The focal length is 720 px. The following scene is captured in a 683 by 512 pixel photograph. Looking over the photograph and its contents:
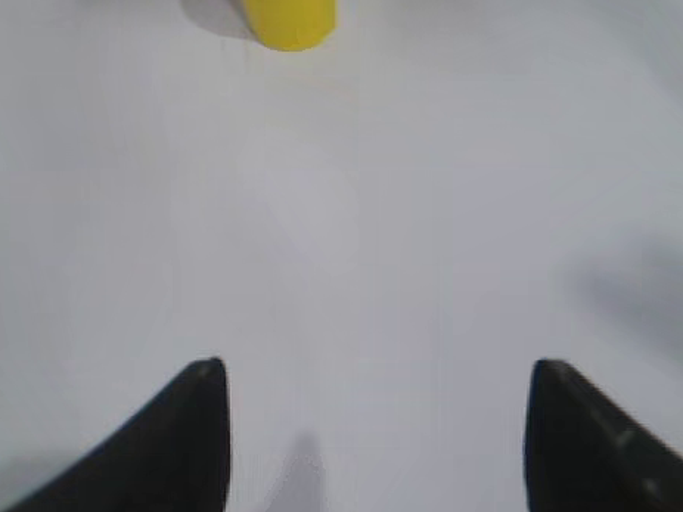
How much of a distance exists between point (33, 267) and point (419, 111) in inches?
7.68

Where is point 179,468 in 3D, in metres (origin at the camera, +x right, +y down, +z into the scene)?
(-0.021, 0.027, 0.096)

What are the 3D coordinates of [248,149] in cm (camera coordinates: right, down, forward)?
(-4.6, -5.2, 35.5)

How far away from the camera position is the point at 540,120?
351 mm

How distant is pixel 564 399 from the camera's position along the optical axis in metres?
0.103

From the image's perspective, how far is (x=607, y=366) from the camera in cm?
28.5

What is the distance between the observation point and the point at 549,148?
342 millimetres

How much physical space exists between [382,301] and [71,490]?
23.2 centimetres

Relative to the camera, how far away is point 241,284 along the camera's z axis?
1.039ft

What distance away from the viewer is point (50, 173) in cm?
35.7

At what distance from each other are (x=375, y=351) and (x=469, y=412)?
0.044 meters

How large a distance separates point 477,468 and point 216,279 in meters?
0.133

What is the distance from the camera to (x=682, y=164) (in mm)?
331

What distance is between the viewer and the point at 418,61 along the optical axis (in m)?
0.378

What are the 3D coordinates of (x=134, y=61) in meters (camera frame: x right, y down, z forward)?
(-0.112, -0.106, 0.394)

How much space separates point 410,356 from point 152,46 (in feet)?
0.754

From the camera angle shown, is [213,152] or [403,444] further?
[213,152]

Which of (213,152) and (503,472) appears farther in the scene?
(213,152)

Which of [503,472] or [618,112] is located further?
[618,112]

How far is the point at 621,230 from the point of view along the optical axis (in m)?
0.316

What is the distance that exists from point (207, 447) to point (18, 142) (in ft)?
1.016
